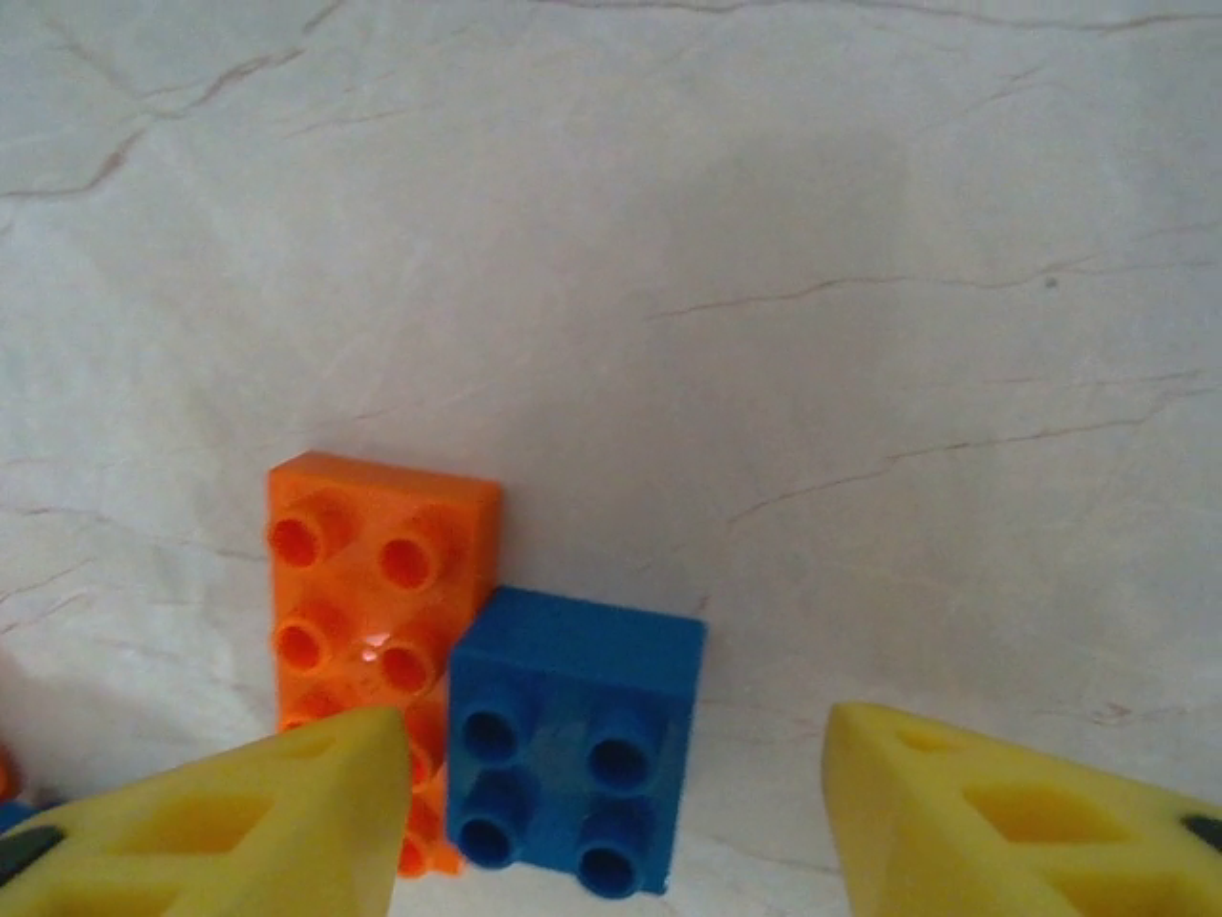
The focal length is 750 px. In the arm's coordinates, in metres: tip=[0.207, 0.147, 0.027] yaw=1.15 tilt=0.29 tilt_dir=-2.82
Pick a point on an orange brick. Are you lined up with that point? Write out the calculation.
Orange brick: pixel (384, 553)
Going straight down, the gripper lands at: (614, 744)
Offset right in the picture ≈ -0.032 m
Offset up in the picture ≈ 0.021 m
Picture right, in the arm's axes = (cos(yaw), sin(yaw)) = (cos(1.15), sin(1.15)) = (0.408, 0.913)
Picture up, in the arm's axes = (-sin(yaw), cos(yaw)) = (-0.913, 0.408)
Move = offset right × picture right + offset up × picture up = -0.032 × (0.408, 0.913) + 0.021 × (-0.913, 0.408) = (-0.032, -0.021) m
Target = tip + move = (0.207, 0.147) + (-0.032, -0.021) = (0.175, 0.126) m
Length of the move = √((-0.032)² + (-0.021)²) = 0.038 m
Lined up (within 0.02 m)? 0.038 ≥ 0.02, so no
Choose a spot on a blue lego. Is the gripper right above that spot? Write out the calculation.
Blue lego: pixel (569, 692)
Going straight down, the gripper lands at: (614, 744)
Offset right in the picture ≈ -0.006 m
Offset up in the picture ≈ 0.006 m
Picture right, in the arm's axes = (cos(yaw), sin(yaw)) = (cos(1.15), sin(1.15)) = (0.408, 0.913)
Picture up, in the arm's axes = (-sin(yaw), cos(yaw)) = (-0.913, 0.408)
Move = offset right × picture right + offset up × picture up = -0.006 × (0.408, 0.913) + 0.006 × (-0.913, 0.408) = (-0.008, -0.003) m
Target = tip + move = (0.207, 0.147) + (-0.008, -0.003) = (0.199, 0.144) m
Length of the move = √((-0.008)² + (-0.003)²) = 0.009 m
Lined up (within 0.02 m)? 0.009 < 0.02, so yes
